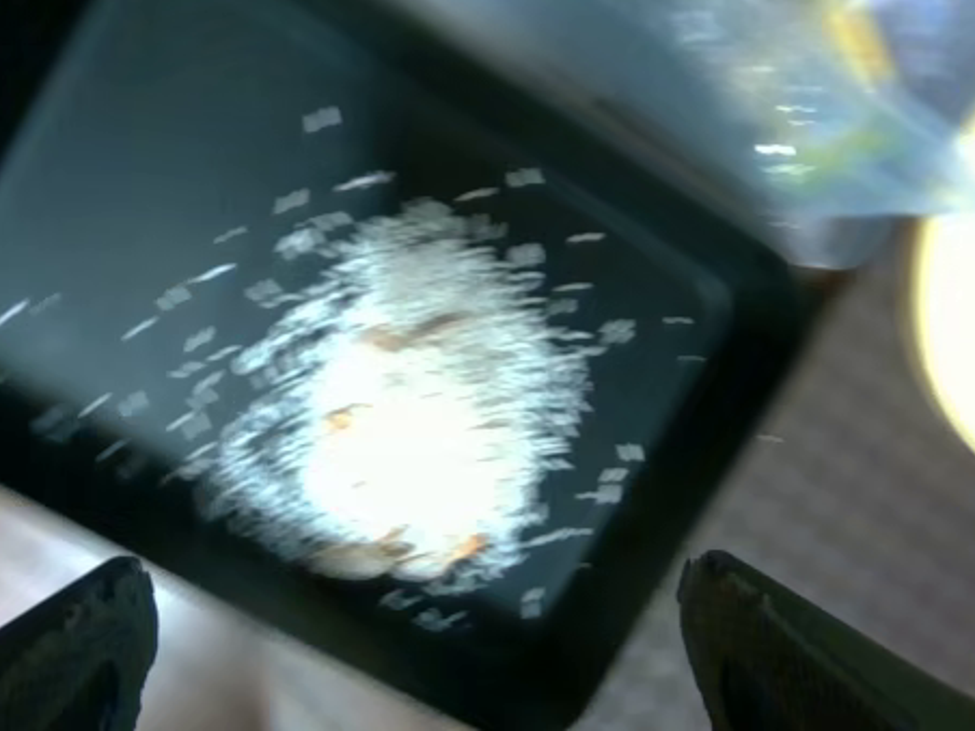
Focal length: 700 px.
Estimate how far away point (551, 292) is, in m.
0.256
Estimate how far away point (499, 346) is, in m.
0.256
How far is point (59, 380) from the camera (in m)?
0.244
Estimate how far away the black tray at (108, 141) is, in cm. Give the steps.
Real span ≈ 19.4 cm
Opposite edges: (167, 567), (456, 55)
Apparent span = √((456 - 167)² + (567 - 55)²) = 588 px
Depth = focal length · real span / apparent span = 700 · 19.4 / 588 = 23.1 cm
